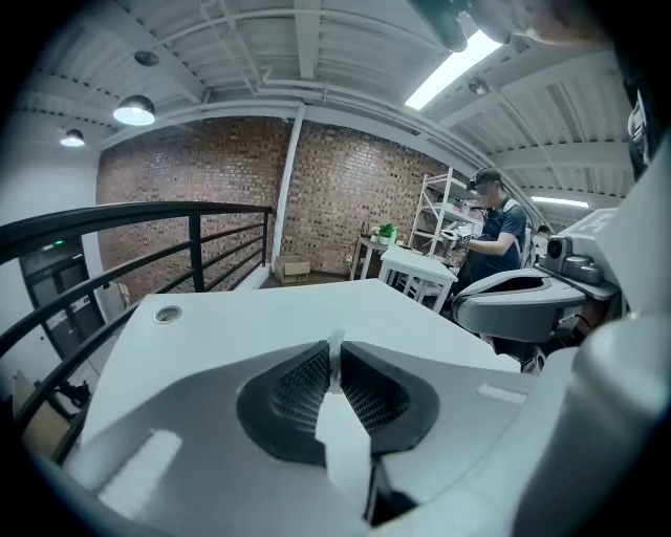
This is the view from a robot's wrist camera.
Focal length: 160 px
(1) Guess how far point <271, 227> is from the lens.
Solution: Point <271, 227> sits about 91.4 in away.
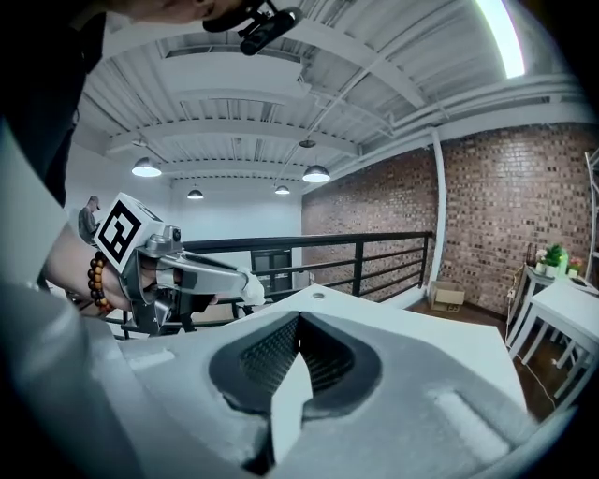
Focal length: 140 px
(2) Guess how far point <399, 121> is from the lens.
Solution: Point <399, 121> sits about 65.2 in away.
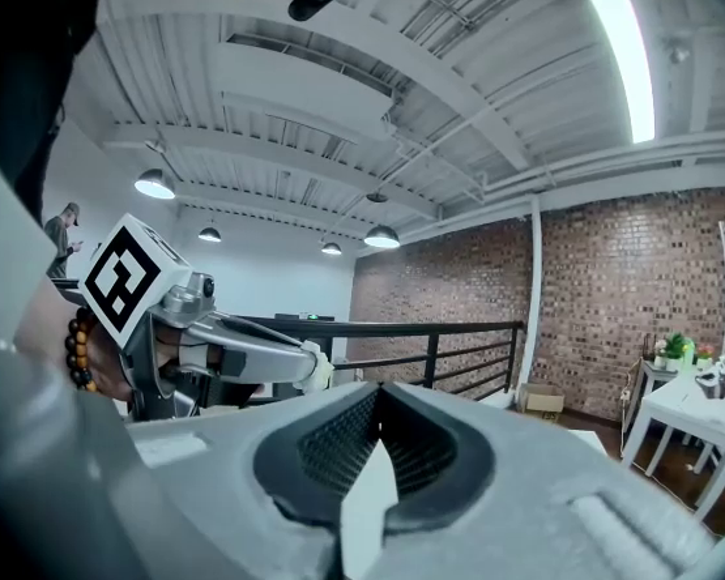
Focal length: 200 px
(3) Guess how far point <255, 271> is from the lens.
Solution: Point <255, 271> sits about 196.5 in away.
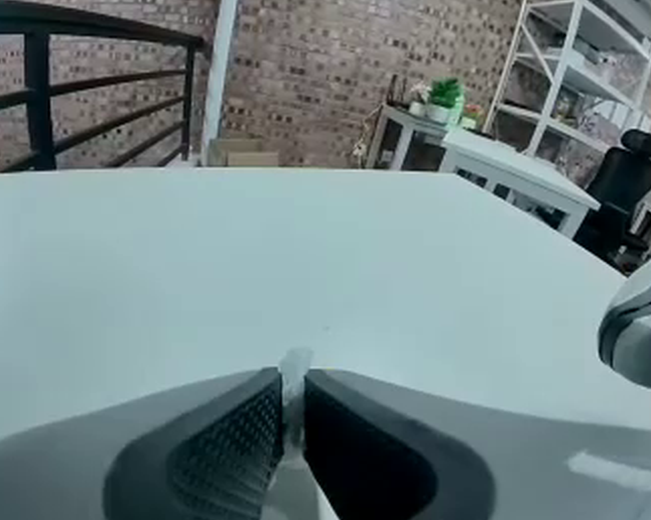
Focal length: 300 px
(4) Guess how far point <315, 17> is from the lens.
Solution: Point <315, 17> sits about 75.2 in away.
